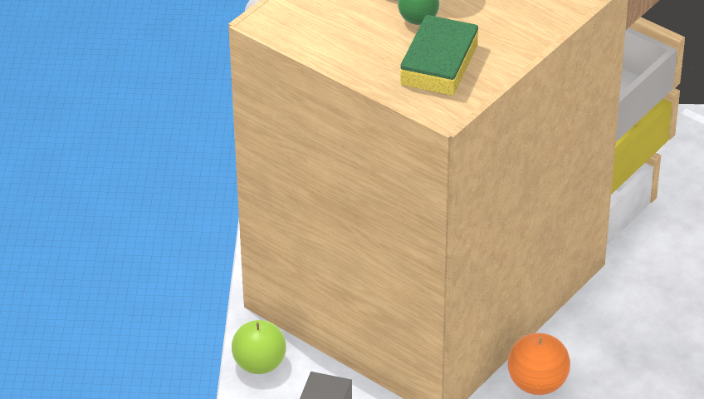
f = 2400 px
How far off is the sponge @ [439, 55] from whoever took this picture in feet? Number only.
8.1

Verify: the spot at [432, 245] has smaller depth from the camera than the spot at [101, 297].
yes

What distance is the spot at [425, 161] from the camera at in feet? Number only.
8.1

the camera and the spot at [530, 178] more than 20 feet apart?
no

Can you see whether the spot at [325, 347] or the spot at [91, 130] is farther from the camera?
spot at [91, 130]

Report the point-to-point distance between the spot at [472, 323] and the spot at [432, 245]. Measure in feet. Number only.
0.5

